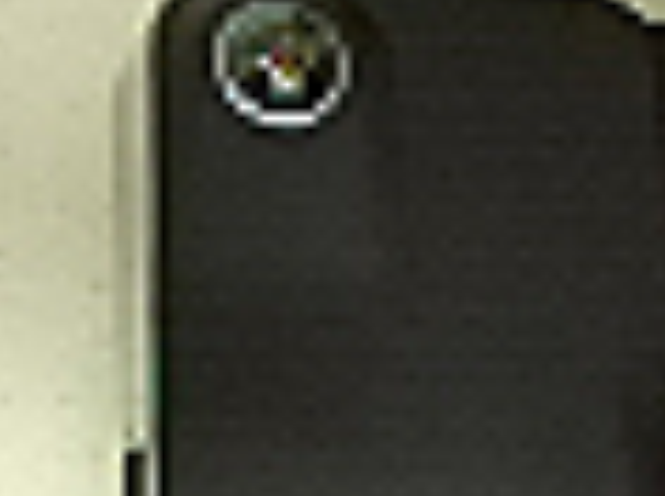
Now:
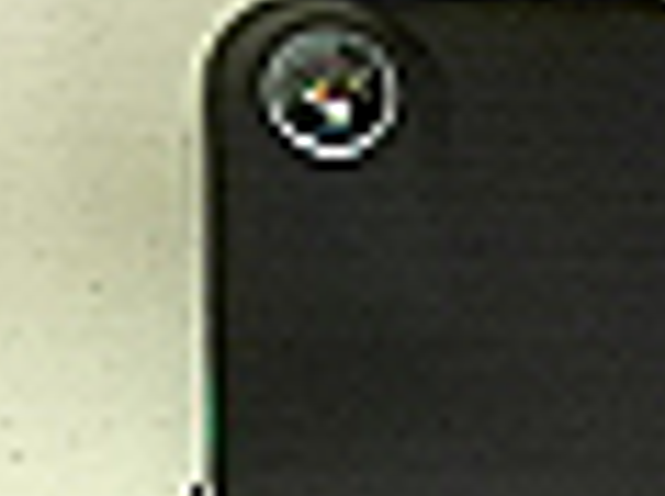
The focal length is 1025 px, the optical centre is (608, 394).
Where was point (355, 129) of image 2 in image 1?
[305, 102]
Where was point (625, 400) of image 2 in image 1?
[562, 377]
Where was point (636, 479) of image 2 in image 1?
[572, 452]
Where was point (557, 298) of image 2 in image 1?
[498, 278]
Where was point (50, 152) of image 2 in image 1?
out of view
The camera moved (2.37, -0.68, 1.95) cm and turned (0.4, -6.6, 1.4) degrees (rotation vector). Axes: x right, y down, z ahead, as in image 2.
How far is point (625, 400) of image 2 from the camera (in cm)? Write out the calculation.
In image 1: (562, 377)
Lens distortion: small
Without the rotation = (562, 377) rotated by (-0.4, 6.6, -1.4) degrees = (680, 384)
Disparity in x = 680 - 625 = 55 px
Pixels from centre = 680 - 608 = 72 px
Depth = (focal length · move right - pixels from centre · move ahead) / disparity = (1025 · 2.37 - 72 · 1.95) / 55 = (2429.25 - 140.4) / 55 = 2288.85 / 55 = 41.6 cm
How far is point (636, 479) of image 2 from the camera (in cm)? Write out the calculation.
In image 1: (572, 452)
Lens distortion: small
Without the rotation = (572, 452) rotated by (-0.4, 6.6, -1.4) degrees = (692, 459)
Disparity in x = 692 - 636 = 56 px
Pixels from centre = 692 - 608 = 84 px
Depth = (focal length · move right - pixels from centre · move ahead) / disparity = (1025 · 2.37 - 84 · 1.95) / 56 = (2429.25 - 163.8) / 56 = 2265.45 / 56 = 40.5 cm
